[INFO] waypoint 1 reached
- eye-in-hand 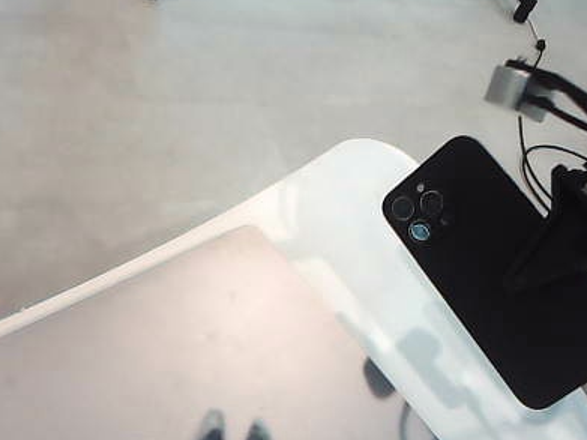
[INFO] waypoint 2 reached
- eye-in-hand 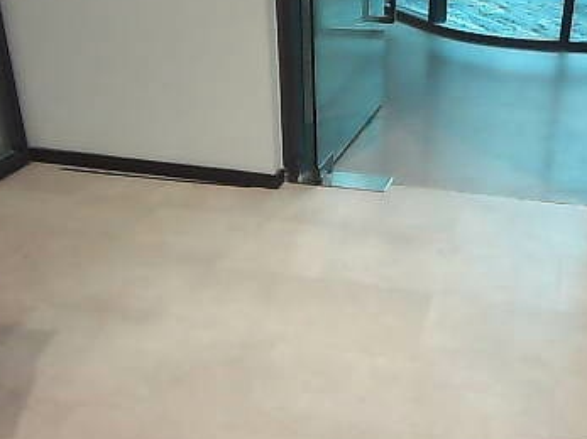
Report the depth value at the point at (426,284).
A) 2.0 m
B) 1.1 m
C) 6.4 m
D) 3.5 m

A

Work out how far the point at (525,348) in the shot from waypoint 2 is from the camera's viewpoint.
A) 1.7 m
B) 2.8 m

A

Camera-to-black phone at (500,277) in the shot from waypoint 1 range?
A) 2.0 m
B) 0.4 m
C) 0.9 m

B

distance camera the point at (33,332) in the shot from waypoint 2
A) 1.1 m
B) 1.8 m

B

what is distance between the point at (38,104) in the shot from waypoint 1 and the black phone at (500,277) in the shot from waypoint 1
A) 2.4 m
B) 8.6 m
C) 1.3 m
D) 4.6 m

C

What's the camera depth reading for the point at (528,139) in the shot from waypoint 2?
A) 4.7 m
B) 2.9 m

B

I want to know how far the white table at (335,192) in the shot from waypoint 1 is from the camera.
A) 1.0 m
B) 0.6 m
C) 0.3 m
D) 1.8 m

B

